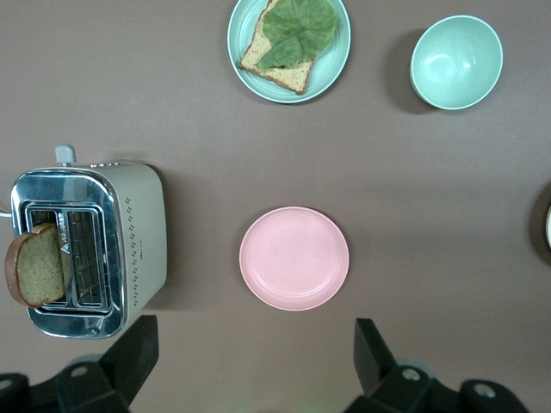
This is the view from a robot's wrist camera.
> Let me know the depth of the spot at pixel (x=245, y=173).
Close to 608 mm.
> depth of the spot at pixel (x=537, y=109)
That's 555 mm.
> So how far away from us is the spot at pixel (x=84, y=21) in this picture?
It's about 575 mm away.
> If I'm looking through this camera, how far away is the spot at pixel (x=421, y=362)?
About 651 mm from the camera.
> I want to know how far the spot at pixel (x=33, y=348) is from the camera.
Approximately 698 mm.
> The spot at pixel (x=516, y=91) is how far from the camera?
The spot at pixel (x=516, y=91) sits about 553 mm away.
